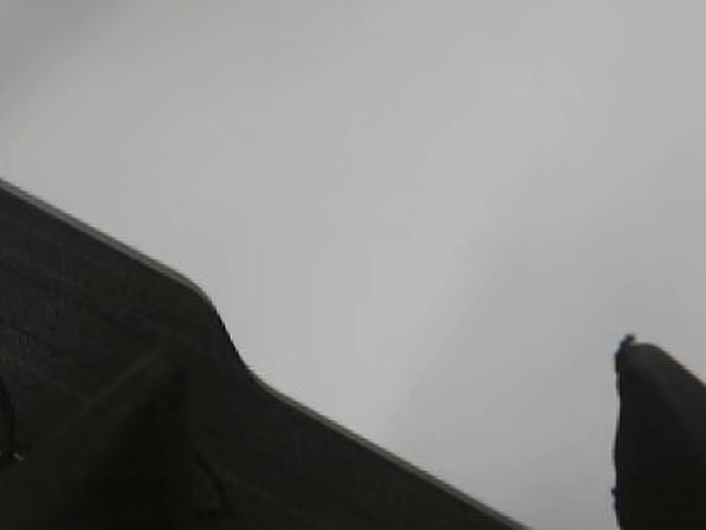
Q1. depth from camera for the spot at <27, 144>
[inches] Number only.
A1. 14.2

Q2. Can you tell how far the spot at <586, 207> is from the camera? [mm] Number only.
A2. 336

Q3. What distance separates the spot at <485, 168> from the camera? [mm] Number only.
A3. 346

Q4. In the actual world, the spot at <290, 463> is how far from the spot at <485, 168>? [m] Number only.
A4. 0.754

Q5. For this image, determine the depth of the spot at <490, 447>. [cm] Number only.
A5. 30.4

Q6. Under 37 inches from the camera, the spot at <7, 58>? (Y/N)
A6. Y

